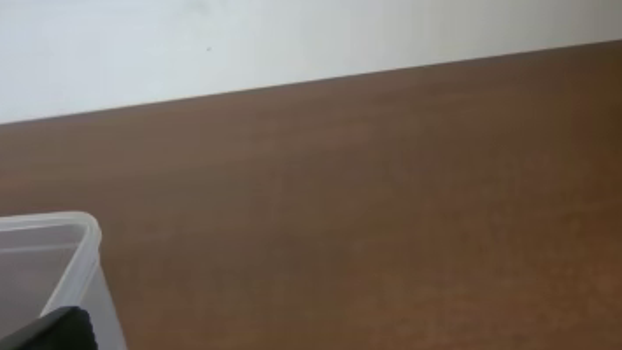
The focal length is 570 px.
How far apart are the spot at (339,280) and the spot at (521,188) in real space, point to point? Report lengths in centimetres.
around 15.8 centimetres
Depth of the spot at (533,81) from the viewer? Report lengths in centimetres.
around 55.7 centimetres
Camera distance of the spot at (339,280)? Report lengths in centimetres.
around 36.0 centimetres
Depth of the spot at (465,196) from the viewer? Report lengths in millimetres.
around 414 millimetres
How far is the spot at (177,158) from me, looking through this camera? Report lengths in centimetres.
around 52.3 centimetres
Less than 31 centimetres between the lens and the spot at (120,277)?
nope
